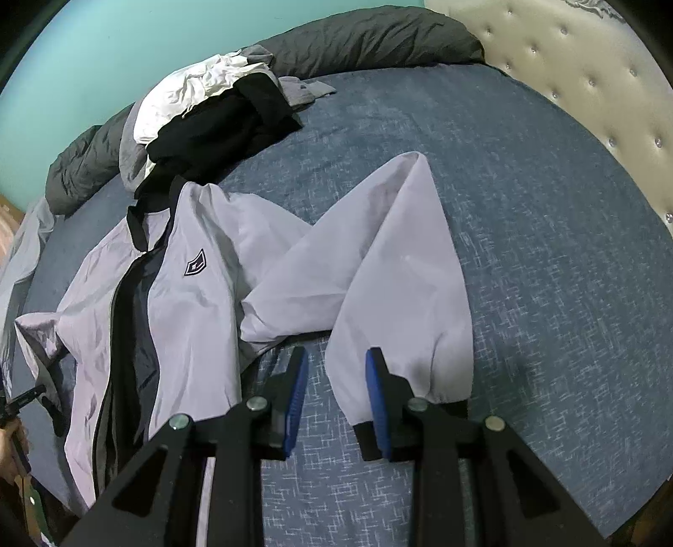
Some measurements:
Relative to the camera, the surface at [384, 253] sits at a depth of 0.193 m.
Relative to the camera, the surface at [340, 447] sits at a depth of 0.199 m.
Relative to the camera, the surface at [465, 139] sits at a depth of 0.355 m.
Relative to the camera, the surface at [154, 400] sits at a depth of 0.246 m.
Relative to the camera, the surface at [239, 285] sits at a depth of 0.271 m.
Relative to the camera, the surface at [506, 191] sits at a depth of 0.285 m.
